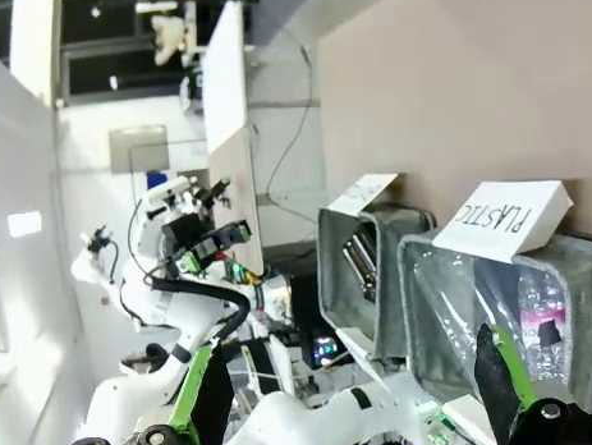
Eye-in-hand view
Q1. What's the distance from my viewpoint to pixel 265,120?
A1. Seen from the camera, pixel 265,120 lies at a depth of 315 centimetres.

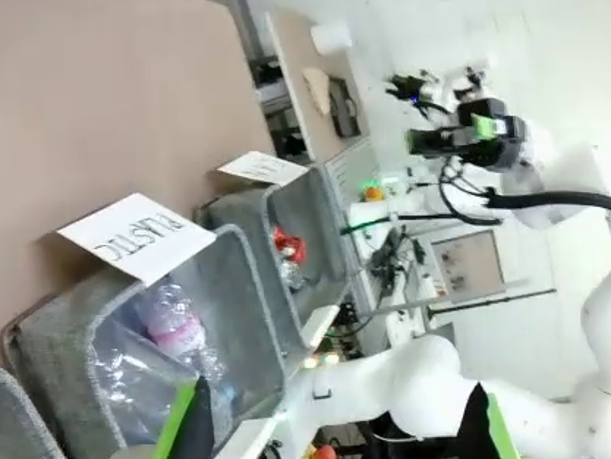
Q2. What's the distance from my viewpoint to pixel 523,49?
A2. Seen from the camera, pixel 523,49 lies at a depth of 288 centimetres.

